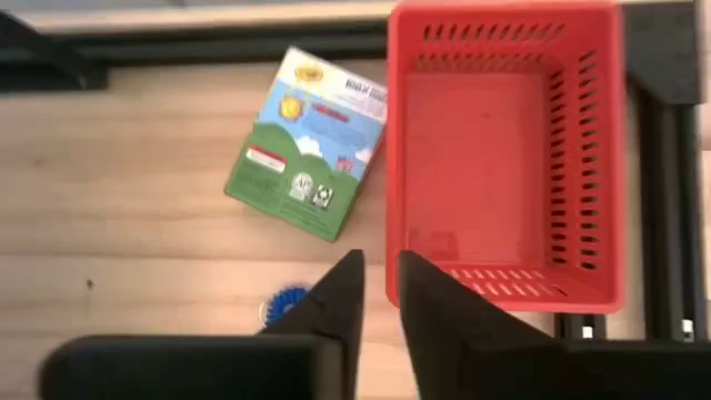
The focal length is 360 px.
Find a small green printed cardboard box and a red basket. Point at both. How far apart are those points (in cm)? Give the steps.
Small green printed cardboard box: at (300, 170), depth ≈ 20.9 cm
Red basket: at (507, 71), depth ≈ 21.4 cm
Difference in the image plane ≈ 13.6 cm
Depth difference = 21.4 − 20.9 = 0.5 cm
Distance = √(difference in the image plane² + depth difference²) = √(13.6² + 0.5²) = 13.6 cm
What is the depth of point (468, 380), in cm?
5.7
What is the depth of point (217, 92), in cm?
24.3
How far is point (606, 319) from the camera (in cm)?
21.2
